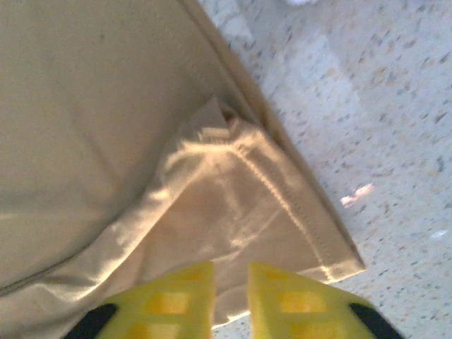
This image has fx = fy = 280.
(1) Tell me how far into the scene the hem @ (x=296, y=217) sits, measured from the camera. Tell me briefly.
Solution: Depth: 13.5 centimetres.
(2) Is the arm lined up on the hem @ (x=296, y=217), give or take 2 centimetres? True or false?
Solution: False
